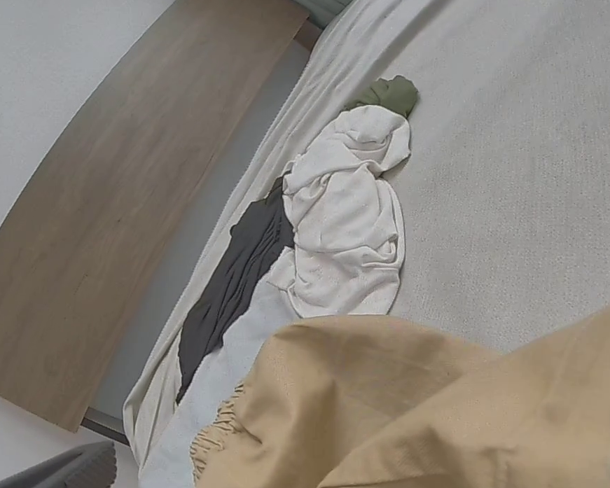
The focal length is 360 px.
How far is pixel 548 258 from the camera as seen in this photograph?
172mm

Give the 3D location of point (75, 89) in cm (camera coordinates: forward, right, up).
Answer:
(88.1, -64.9, 45.3)

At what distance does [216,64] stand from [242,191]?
45.2 cm

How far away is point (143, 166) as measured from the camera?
2.893ft

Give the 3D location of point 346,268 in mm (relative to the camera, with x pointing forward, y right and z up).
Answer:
(306, 35, -21)

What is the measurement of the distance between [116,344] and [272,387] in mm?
769

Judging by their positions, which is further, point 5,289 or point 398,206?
point 5,289

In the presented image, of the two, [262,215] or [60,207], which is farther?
[60,207]

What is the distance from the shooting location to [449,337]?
0.519 ft

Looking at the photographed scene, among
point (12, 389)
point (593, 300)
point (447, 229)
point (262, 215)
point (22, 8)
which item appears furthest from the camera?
point (22, 8)

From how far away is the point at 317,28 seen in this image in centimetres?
124.5

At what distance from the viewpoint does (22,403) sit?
0.653 metres

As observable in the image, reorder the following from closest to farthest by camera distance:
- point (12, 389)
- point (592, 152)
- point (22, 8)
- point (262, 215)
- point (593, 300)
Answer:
point (593, 300), point (592, 152), point (262, 215), point (12, 389), point (22, 8)

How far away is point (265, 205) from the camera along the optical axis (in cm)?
55.3

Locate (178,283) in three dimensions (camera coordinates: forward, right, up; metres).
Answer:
(0.897, -0.327, -0.099)

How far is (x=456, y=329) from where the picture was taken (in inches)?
7.93

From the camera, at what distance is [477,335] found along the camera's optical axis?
0.187m

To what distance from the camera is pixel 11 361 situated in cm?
66.3

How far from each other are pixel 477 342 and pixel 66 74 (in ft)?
3.855

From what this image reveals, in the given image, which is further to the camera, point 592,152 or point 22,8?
point 22,8

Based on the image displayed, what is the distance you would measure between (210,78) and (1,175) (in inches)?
25.29

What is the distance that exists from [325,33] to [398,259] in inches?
44.32

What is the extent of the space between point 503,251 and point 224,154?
939 mm
